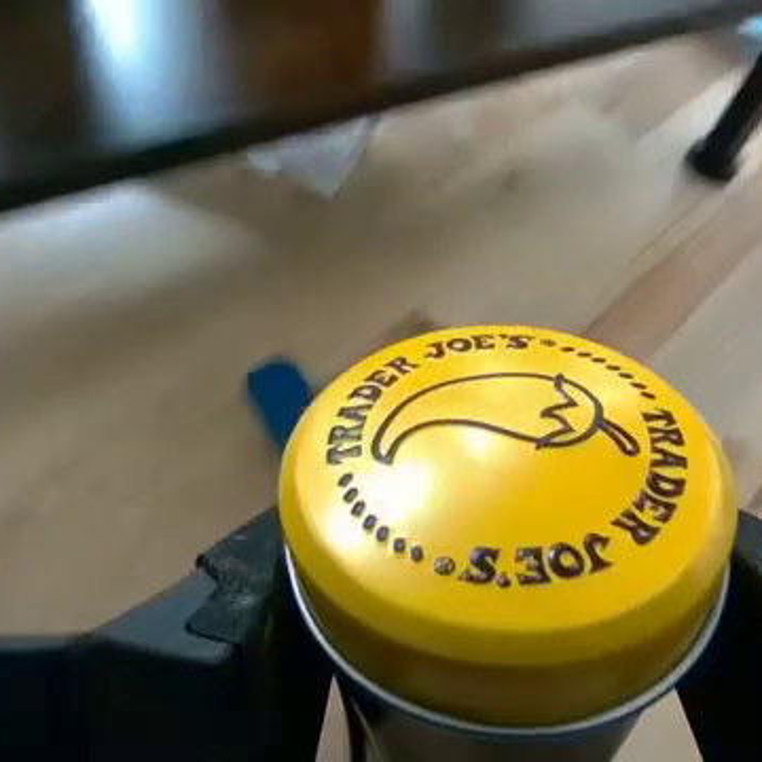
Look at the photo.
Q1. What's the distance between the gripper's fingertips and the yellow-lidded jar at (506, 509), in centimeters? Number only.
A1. 4.2

